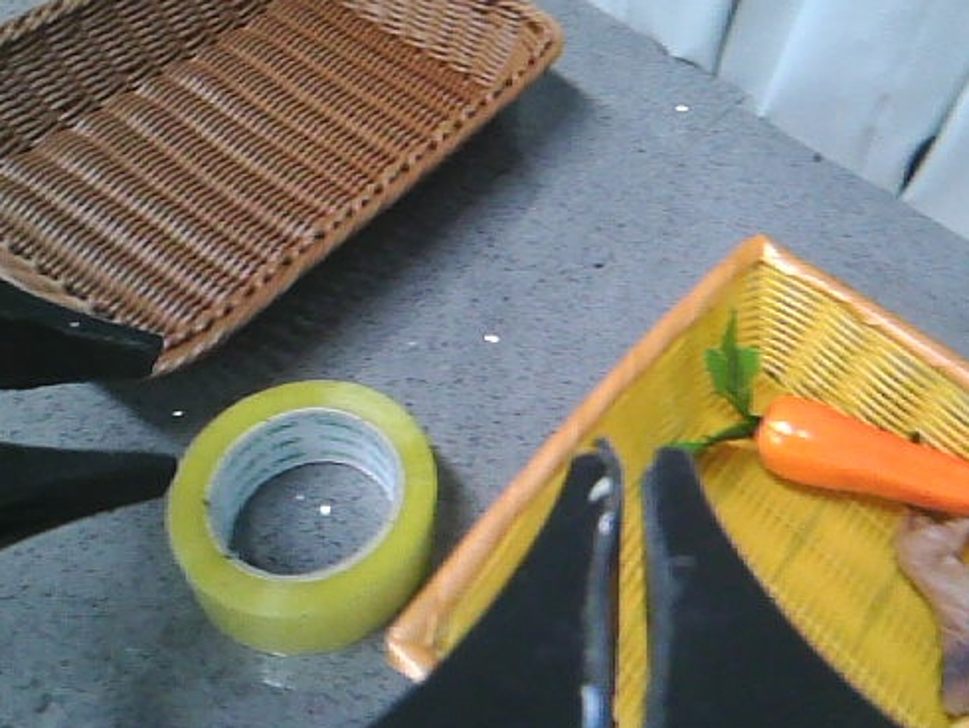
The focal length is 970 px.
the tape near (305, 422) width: 10.7 cm
